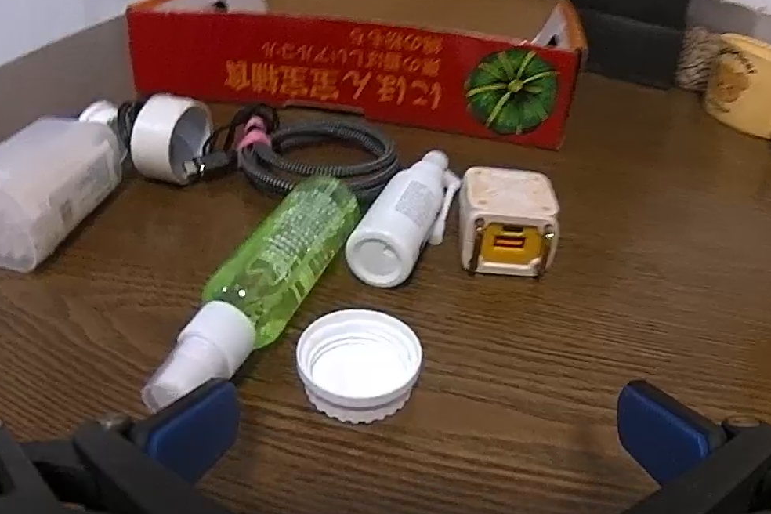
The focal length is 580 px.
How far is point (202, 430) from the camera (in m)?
0.109
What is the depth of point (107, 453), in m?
0.073
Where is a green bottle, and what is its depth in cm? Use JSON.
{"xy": [284, 248], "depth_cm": 21.5}
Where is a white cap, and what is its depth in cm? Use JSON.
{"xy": [360, 364], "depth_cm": 18.7}
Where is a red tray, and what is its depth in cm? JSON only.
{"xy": [350, 74], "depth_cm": 37.6}
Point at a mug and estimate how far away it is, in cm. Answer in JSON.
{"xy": [763, 97], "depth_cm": 46.3}
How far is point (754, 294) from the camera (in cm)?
27.0
